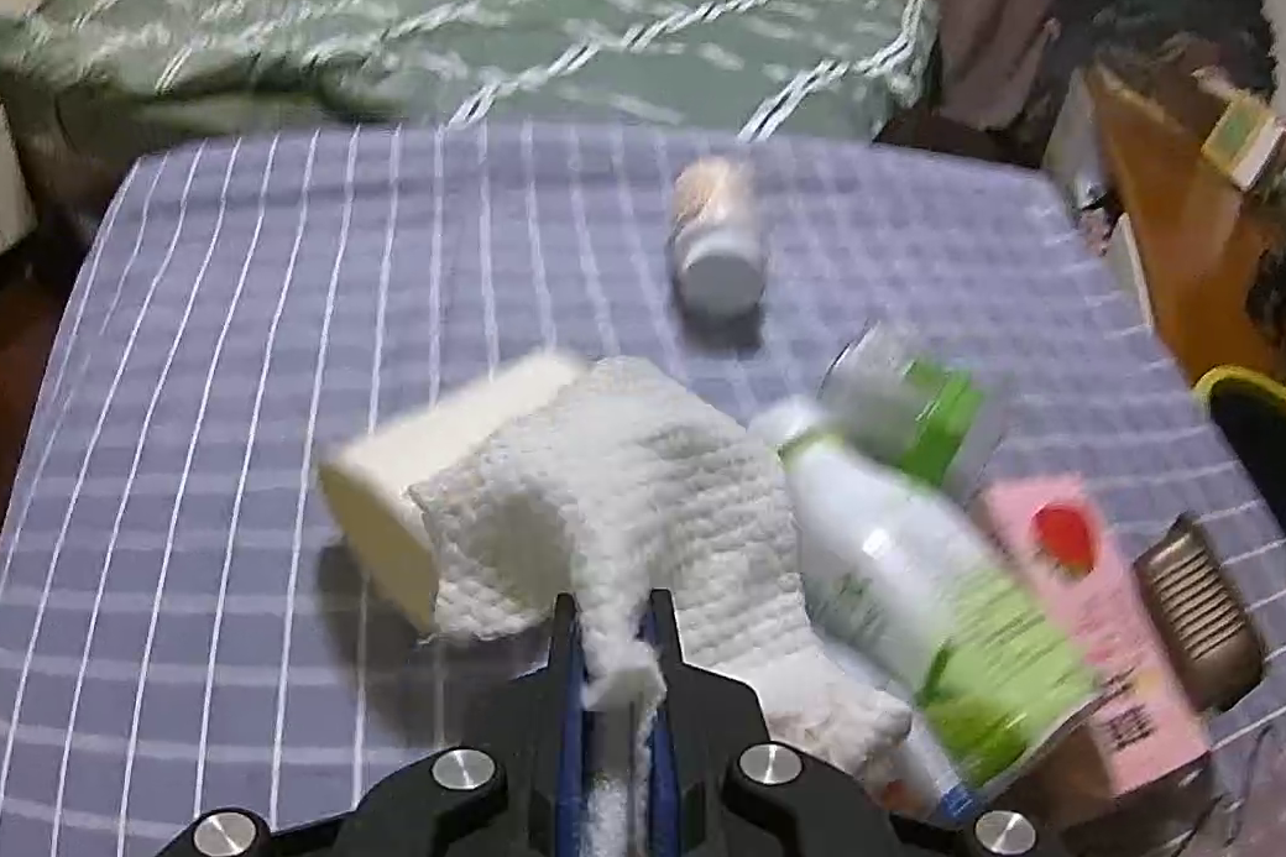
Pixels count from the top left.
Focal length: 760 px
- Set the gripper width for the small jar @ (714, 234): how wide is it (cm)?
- about 4.5 centimetres
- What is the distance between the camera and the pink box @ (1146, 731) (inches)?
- about 7.2 inches
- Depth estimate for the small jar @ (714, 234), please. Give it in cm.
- about 34.3 centimetres
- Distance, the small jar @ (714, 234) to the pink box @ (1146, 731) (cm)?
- about 27.5 centimetres
